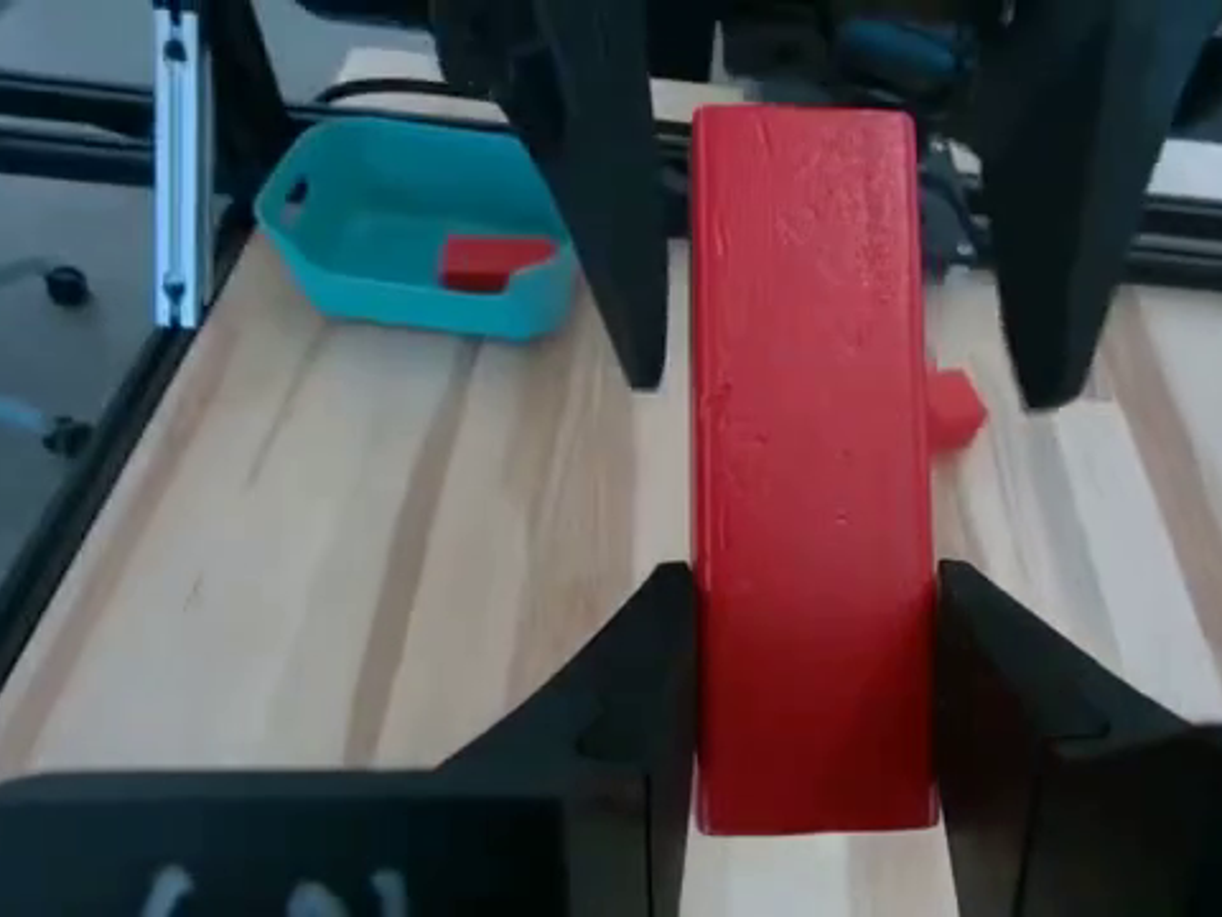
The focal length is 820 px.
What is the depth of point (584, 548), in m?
0.370
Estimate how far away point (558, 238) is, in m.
0.494
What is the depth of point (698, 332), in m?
0.104
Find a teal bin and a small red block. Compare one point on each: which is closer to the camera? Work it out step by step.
Teal bin: pixel (383, 187), depth ≈ 48.4 cm
Small red block: pixel (955, 398), depth ≈ 40.8 cm
Compare the depths: 40.8 < 48.4
Closer to the camera: small red block
